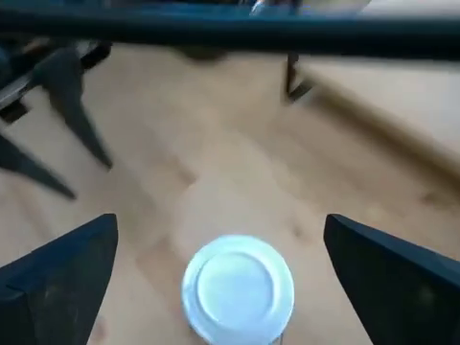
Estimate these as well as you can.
how far is the cap at (238, 288) off the gripper centerline, left or right in cm?
0.8 centimeters to the right
Checking: how far is the cap at (238, 288) from my camera right now?
1: 23.5 centimeters
2: 6.5 centimeters
3: 12.4 centimeters
4: 44.7 centimeters
3: 12.4 centimeters
In the gripper frame, how far must I translate up or down so I'm aligned with the cap at (238, 288)?
1: 3.0 centimeters down
2: 3.0 centimeters up
1: 3.0 centimeters down
